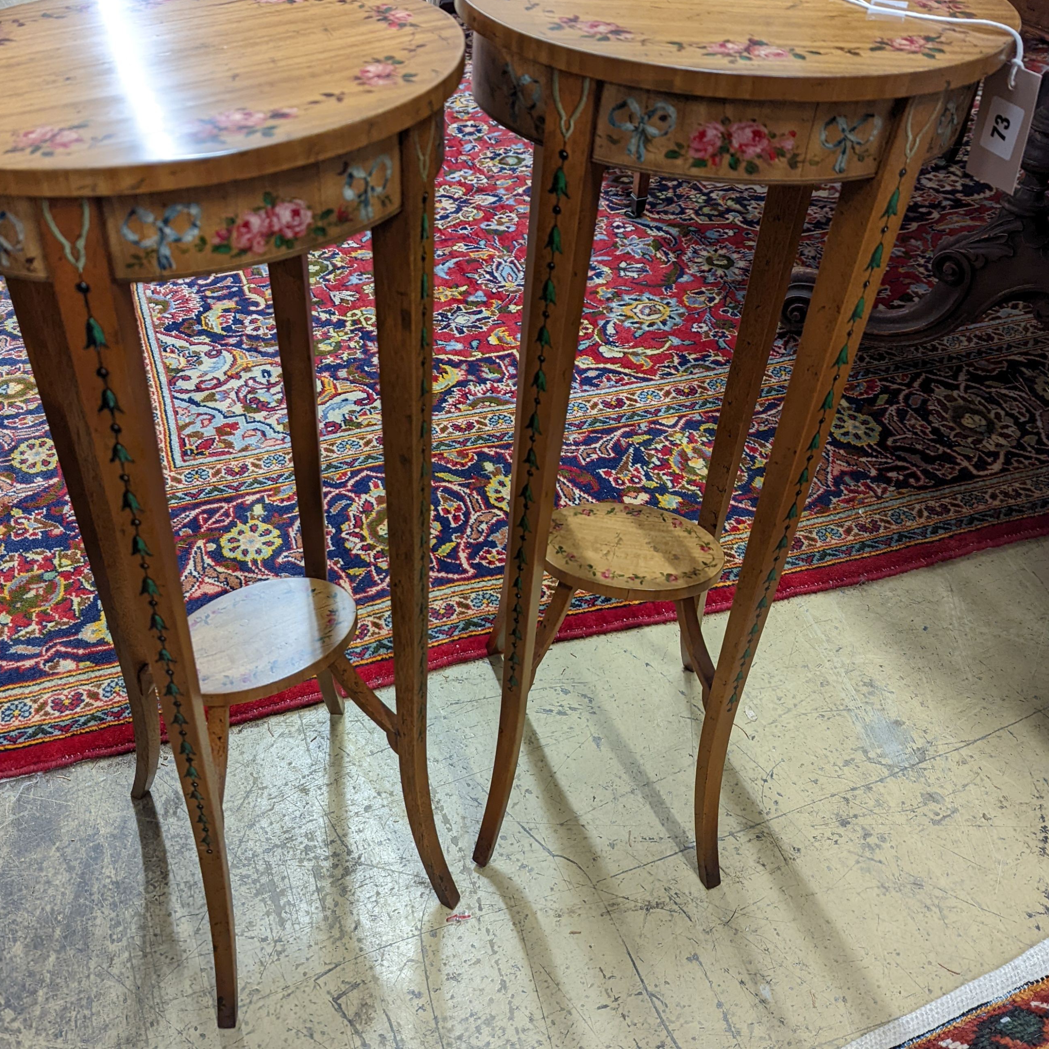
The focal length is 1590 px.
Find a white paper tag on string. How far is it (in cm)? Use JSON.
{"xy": [1003, 127], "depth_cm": 108.2}
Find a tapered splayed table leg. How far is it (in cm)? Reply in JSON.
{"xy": [124, 512], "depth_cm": 95.4}
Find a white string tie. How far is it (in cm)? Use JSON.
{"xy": [935, 18], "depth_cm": 103.3}
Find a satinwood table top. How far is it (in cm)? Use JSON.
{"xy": [154, 85], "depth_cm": 93.2}
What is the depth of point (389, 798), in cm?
136.0
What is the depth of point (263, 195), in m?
0.885
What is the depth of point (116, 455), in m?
0.935
